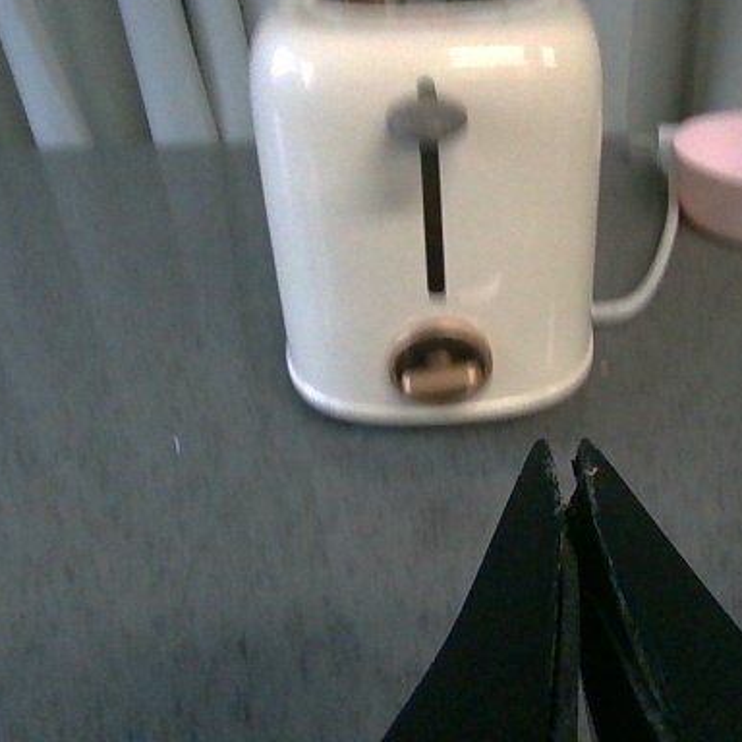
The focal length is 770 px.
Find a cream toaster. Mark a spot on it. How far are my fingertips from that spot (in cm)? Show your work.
Where the fingertips would meet: pixel (544, 452), depth ≈ 10.2 cm
Cream toaster: pixel (428, 124), depth ≈ 21.6 cm
Ahead = object depth − fingertip depth = 21.6 − 10.2 = 11.4 cm
Right of the fingertips ≈ -2.3 cm
Down from the fingertips ≈ -6.7 cm
Straight-line distance = √(ahead² + right² + down²) = √(11.4² + (-2.3)² + (-6.7)²) = 13.4 cm
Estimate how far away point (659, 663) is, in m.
0.06
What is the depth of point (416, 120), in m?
0.22
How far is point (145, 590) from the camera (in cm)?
25.4
